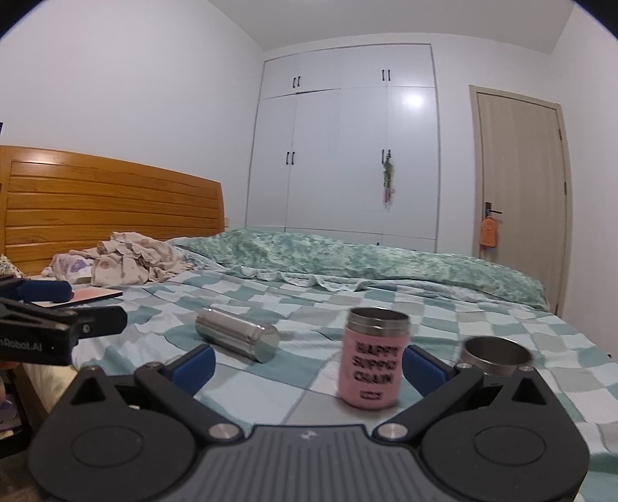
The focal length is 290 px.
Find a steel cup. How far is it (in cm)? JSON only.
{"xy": [236, 334], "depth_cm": 43.9}
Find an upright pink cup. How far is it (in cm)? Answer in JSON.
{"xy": [373, 367], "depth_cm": 30.5}
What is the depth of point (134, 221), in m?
1.421
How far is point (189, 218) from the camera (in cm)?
185.8
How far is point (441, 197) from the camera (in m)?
2.001
